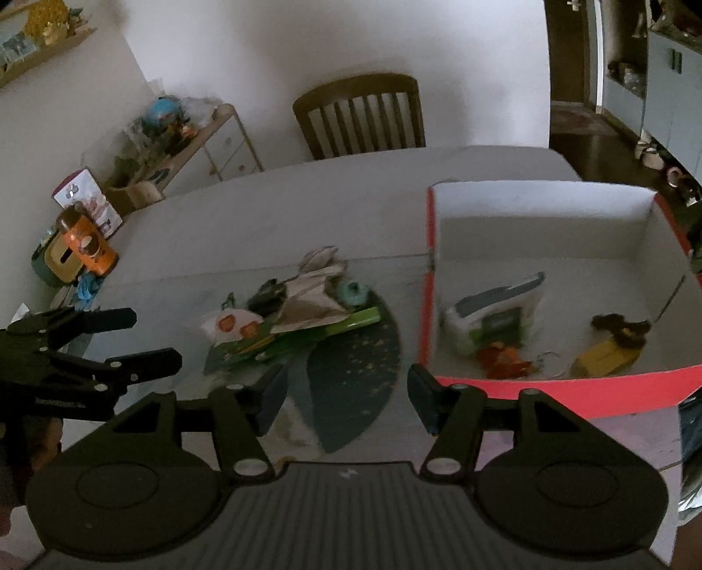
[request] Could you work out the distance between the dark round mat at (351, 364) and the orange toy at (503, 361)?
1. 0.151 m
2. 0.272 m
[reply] 1
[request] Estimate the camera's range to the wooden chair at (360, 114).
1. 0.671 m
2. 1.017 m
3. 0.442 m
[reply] 2
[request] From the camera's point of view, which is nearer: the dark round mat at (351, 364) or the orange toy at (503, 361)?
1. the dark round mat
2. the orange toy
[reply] 2
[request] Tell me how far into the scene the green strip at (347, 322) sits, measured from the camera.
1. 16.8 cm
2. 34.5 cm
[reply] 2
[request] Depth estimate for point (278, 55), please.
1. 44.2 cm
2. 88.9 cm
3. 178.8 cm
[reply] 2
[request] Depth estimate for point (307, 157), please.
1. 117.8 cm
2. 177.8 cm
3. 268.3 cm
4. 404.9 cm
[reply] 1
